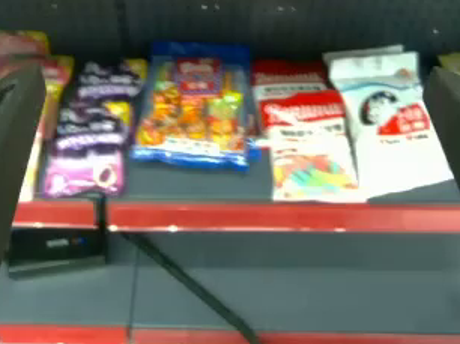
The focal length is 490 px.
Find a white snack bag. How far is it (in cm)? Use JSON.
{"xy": [400, 156], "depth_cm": 68.0}
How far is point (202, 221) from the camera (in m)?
0.663
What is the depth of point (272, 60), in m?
0.840
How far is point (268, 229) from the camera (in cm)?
67.3
